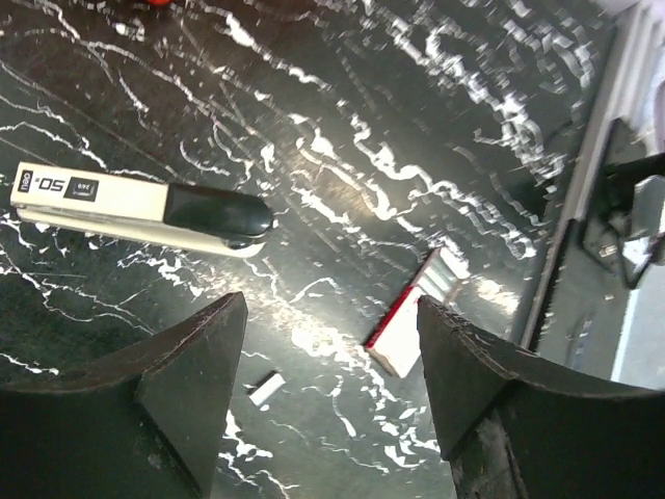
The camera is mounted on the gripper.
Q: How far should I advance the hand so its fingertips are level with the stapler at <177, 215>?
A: about 8.7 cm
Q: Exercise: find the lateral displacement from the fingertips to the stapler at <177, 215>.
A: 9.0 cm left
